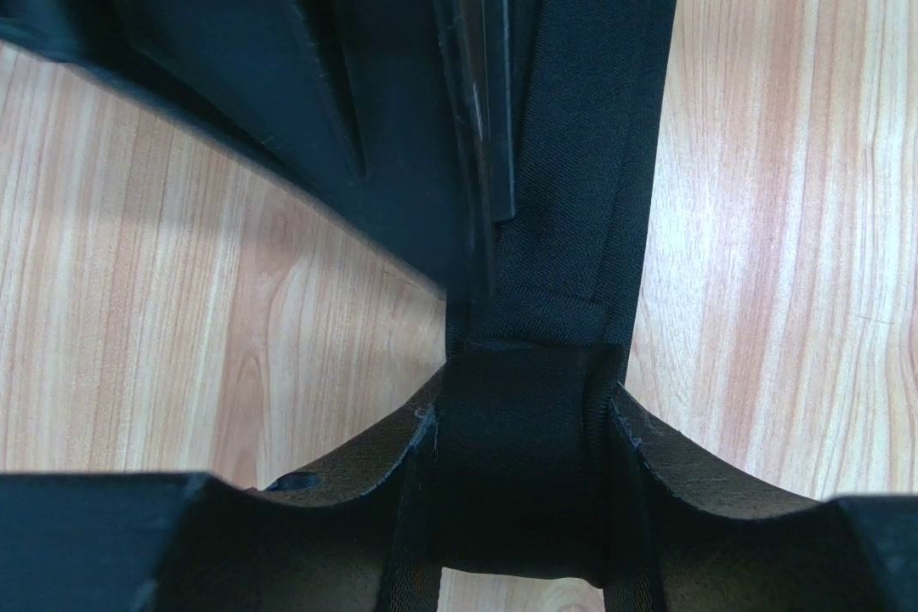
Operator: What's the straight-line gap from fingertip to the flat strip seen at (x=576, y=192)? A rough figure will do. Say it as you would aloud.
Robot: five centimetres
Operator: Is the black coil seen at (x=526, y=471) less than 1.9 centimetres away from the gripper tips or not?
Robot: no
